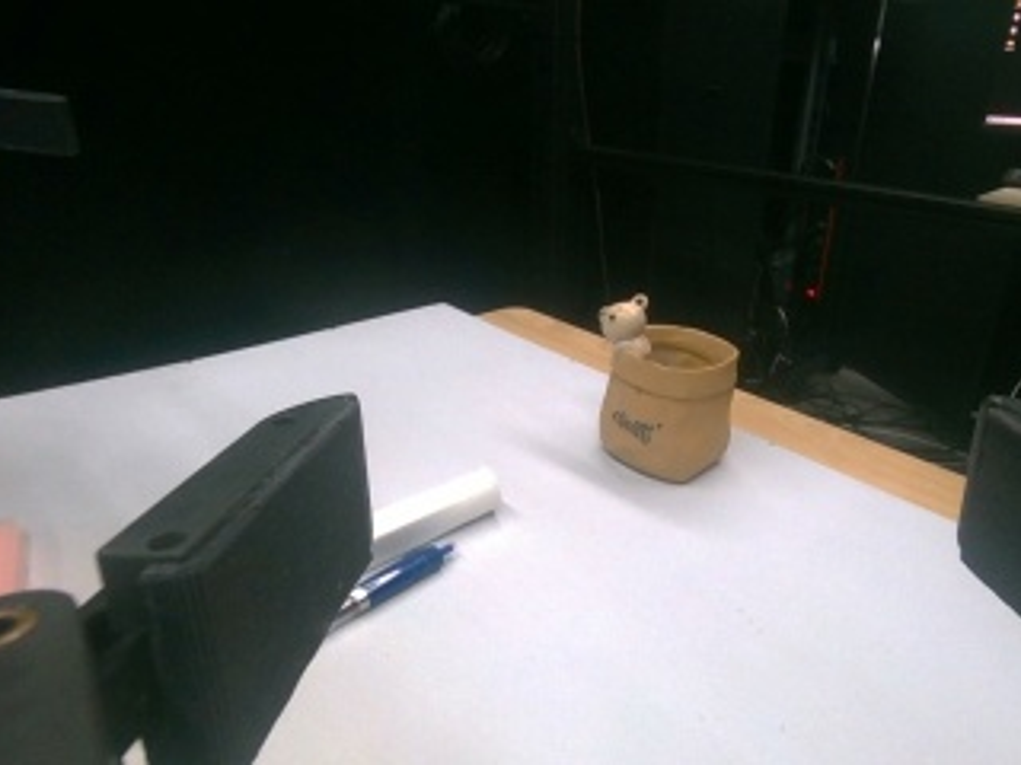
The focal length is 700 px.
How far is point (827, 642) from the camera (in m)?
0.31
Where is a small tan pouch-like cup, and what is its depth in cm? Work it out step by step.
Position in the image: (668, 390)
Edges: (609, 396), (729, 409)
Span in the image = √((729 - 609)² + (409 - 396)²) = 121 px
Real span ≈ 7.4 cm
Distance = focal length × real span / span in the image = 700 × 7.4 / 121 = 42.8 cm
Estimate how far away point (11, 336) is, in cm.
88.7
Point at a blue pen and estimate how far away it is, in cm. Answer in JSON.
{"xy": [419, 562], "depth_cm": 33.7}
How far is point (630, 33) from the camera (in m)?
1.37
